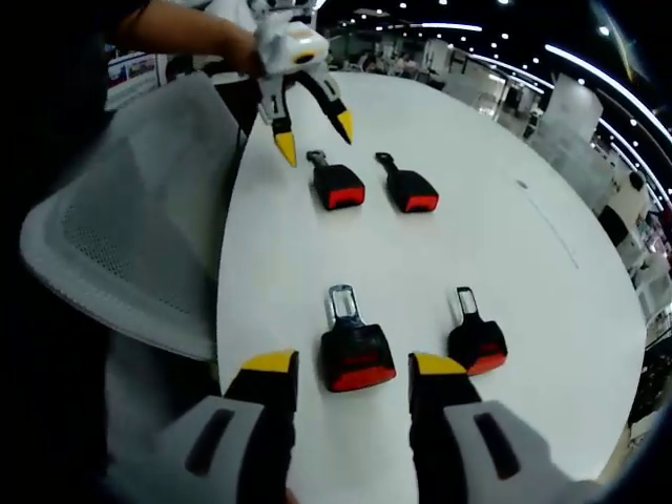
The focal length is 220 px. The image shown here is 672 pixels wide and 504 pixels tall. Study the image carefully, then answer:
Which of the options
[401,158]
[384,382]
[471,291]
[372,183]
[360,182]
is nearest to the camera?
[384,382]

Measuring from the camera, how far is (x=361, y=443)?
0.121m

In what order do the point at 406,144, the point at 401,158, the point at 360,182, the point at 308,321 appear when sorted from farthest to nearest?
the point at 406,144 > the point at 401,158 > the point at 360,182 > the point at 308,321

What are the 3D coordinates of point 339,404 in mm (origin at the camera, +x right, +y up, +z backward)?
(-3, -110, -140)

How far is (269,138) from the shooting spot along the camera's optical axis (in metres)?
0.382

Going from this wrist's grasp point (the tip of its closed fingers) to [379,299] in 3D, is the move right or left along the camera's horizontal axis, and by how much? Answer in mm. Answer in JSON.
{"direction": "right", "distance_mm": 28}

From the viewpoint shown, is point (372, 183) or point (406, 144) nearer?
point (372, 183)

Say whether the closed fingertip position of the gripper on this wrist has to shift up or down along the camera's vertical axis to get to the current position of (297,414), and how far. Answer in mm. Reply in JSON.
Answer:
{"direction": "down", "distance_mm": 55}

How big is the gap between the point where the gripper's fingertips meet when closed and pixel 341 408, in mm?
53

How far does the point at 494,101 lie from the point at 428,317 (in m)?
5.486

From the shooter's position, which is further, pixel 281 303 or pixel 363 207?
pixel 363 207

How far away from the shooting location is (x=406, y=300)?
0.645ft

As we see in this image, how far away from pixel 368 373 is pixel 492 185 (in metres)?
0.421

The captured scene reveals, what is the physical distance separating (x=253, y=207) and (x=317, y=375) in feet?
0.674

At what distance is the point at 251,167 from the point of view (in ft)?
1.022

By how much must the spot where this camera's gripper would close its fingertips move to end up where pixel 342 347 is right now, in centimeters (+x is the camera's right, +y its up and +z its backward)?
(-0.4, -0.1, -2.0)

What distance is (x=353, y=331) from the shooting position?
0.509 feet

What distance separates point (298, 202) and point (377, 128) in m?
0.317

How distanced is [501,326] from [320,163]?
321mm

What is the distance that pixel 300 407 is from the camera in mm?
136

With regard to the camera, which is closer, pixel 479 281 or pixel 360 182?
pixel 479 281

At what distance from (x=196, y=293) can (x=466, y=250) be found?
304 mm

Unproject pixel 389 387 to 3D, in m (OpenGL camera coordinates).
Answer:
(0.035, -0.102, -0.149)

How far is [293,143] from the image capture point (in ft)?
0.805

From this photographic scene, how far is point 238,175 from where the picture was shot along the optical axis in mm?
297

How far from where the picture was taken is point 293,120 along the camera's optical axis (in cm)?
44.9

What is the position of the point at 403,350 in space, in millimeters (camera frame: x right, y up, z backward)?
(50, -77, -169)
